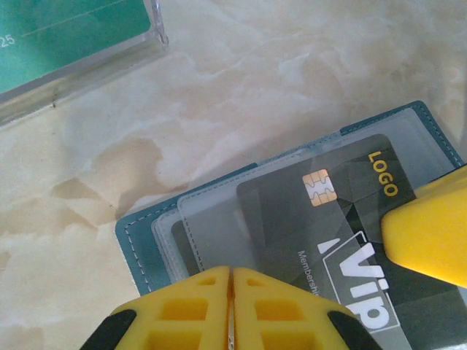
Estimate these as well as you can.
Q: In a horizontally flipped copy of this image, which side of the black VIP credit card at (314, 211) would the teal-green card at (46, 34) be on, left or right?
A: right
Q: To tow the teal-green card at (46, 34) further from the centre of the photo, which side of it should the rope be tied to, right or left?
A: left
